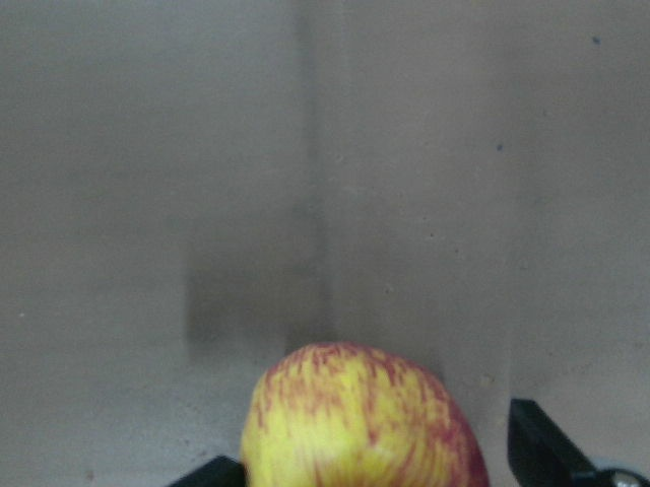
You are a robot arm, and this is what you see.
Along the camera's viewing axis, the spot at <619, 214> is 151 mm out.
The spot at <184, 222> has a depth from the camera of 156 mm.
From the lens, the spot at <434, 303> is about 153 mm away.
The photo places the spot at <232, 30> at a depth of 155 mm.
From the viewpoint of this photo, the spot at <289, 326> is 154 mm away.
The photo places the spot at <414, 310> at a depth of 153 mm.
